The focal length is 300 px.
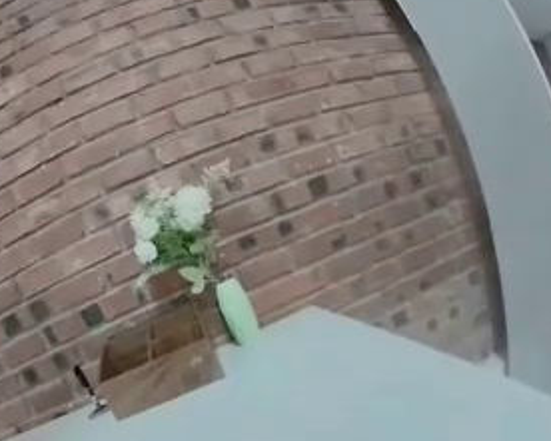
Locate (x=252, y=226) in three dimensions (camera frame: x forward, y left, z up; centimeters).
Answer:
(61.6, 4.6, -1.1)

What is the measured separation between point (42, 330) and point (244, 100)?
62.8cm

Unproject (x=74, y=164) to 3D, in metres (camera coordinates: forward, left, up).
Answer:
(0.537, 0.383, 0.132)

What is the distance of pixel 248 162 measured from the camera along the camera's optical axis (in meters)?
0.631

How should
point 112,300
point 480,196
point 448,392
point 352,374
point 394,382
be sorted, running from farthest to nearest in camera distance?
point 480,196 → point 112,300 → point 352,374 → point 394,382 → point 448,392

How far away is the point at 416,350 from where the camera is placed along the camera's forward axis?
0.312 metres

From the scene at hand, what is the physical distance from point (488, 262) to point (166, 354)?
86.9cm

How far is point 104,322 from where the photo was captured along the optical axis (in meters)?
0.507

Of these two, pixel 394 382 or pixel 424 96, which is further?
pixel 424 96

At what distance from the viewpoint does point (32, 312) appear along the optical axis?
46.9cm

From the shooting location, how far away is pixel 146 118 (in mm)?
588

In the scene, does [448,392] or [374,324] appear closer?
[448,392]

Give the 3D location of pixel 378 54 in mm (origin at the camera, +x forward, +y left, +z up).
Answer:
(765, -258, 422)

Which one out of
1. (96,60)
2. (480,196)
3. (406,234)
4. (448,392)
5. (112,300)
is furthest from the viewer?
(480,196)

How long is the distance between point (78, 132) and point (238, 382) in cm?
56.1

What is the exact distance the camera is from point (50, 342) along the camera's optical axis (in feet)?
1.538

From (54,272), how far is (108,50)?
47.8 cm

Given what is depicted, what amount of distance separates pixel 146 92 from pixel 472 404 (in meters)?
0.704

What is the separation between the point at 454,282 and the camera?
0.749m

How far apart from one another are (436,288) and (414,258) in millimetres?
106

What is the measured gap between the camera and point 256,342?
51.5cm

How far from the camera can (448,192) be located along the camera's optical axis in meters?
0.772

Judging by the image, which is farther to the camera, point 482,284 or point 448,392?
point 482,284
